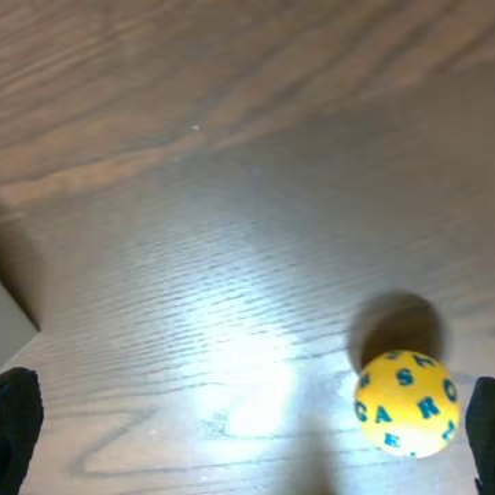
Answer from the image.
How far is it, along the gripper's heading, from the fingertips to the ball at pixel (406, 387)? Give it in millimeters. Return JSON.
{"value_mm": 139}
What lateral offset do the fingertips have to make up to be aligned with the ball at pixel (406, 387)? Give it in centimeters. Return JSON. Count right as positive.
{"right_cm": 9.6}
